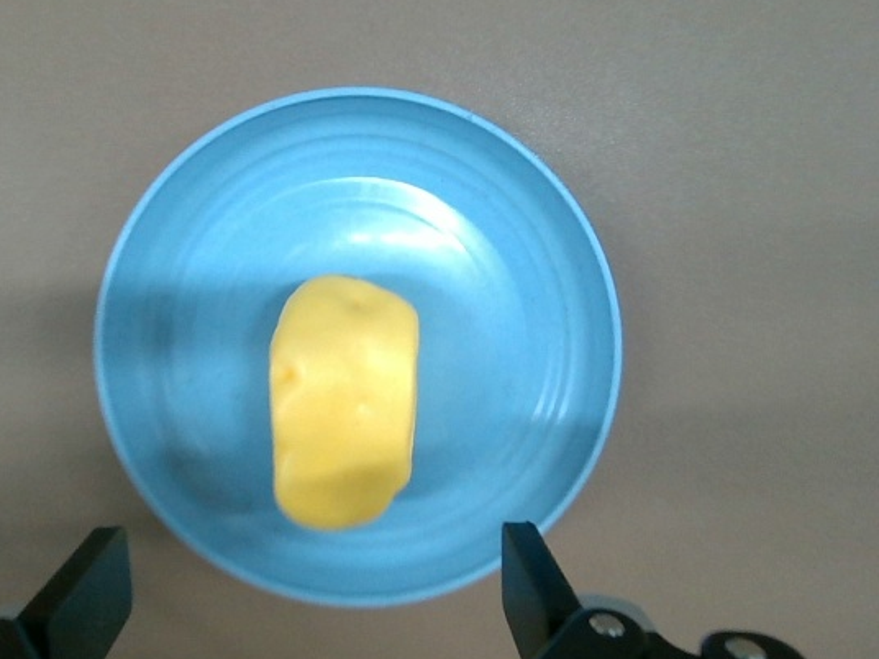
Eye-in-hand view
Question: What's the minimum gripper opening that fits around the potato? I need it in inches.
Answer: 2.0

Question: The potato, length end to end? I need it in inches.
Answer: 3.6

